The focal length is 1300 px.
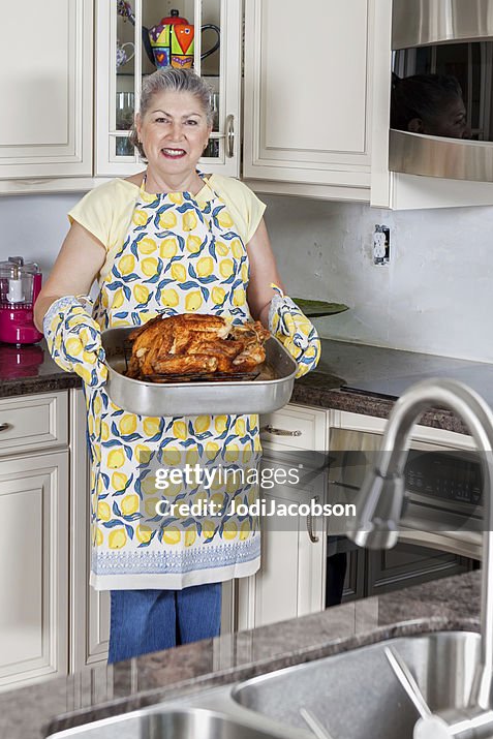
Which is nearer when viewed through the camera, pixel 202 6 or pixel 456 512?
pixel 456 512

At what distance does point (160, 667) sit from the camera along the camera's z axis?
1.32 m

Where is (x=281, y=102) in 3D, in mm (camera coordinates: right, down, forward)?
(83, -628, 3044)

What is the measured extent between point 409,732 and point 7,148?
1991 mm

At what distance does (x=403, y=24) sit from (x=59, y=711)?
1.89 meters

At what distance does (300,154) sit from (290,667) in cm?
186

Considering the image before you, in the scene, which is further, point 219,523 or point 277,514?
point 277,514

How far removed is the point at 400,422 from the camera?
971mm

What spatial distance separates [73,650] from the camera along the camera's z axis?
3088 mm

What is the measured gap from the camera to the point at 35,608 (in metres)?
3.02

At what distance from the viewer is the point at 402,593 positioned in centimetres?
153

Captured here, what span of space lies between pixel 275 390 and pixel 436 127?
699 millimetres

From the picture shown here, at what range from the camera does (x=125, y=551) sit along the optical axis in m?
2.59

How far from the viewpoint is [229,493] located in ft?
9.03

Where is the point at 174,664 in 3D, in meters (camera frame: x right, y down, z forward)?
(-0.07, 0.30, 1.33)

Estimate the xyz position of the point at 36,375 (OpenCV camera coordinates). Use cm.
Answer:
(-47, 1, 291)

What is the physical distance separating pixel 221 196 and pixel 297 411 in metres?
0.53

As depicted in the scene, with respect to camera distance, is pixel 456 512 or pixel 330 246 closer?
pixel 456 512

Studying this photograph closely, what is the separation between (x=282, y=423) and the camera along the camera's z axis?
294cm

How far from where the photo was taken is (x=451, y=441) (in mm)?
2616

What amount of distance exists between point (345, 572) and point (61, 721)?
1716mm
